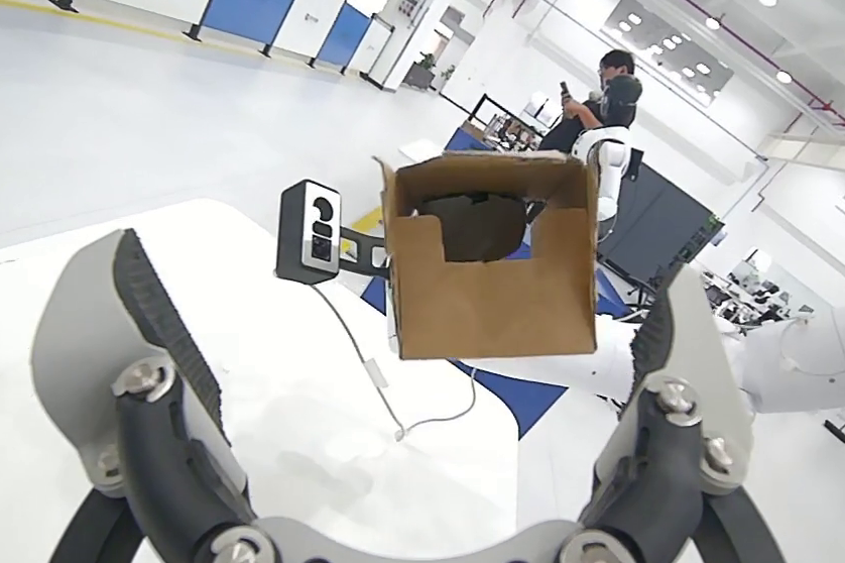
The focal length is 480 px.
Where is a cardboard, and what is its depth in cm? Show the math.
Position in the image: (501, 308)
Edges: (389, 255), (593, 253)
Size in the image = √((593 - 389)² + (255 - 253)²) = 204 px
Real size ≈ 8.2 cm
Depth = focal length × real size / size in the image = 480 × 8.2 / 204 = 19.3 cm
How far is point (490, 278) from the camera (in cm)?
19.6
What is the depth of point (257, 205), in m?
2.428
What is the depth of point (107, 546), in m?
0.076
